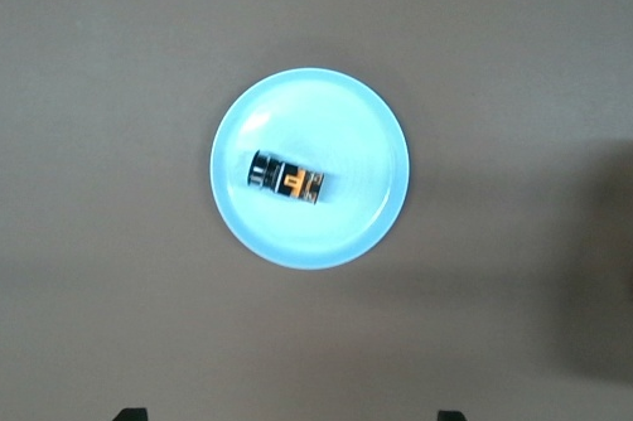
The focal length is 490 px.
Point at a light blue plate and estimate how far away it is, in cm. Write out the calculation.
Location: (312, 117)
Opposite edges: (310, 68), (310, 267)
Apparent span = 267 - 68 = 199 px
Physical span: about 18.5 cm
Depth = focal length * physical span / apparent span = 490 * 18.5 / 199 = 45.6 cm
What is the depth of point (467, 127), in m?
0.469
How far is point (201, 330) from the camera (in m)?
0.510
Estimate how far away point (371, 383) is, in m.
0.529
